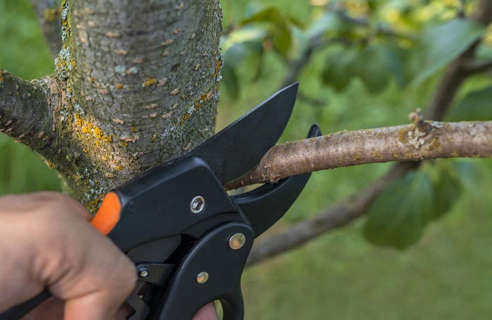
(1) If I drew a straight line from the cutting blade edge at (248, 136) to the tree branch at (325, 218), how long would it be (cm)? Tell me briefly.
Solution: Roughly 24.6 centimetres.
(2) At what distance from the camera does the tree branch at (325, 218) appear (cm)? Tell me briefly.
Solution: 57.7 centimetres or so.
(3) Does the green leaf at (401, 212) fall at a range of less than 96 centimetres from the camera? (yes/no)
Solution: Yes.
(4) Depth of the cutting blade edge at (248, 136) from the viewer (cm)? Tell me briefly.
Solution: Maybe 34.4 centimetres.
(5) Estimate the camera's range to the orange grip at (107, 213). Give it in cm. Tell me briefly.
Solution: I'd estimate 31.8 centimetres.
(6) How far would I have to move to get from the curved blade at (272, 198) to the orange grip at (107, 213) in a straight line (cm)? Tell me briefly.
Solution: I get 8.3 centimetres.
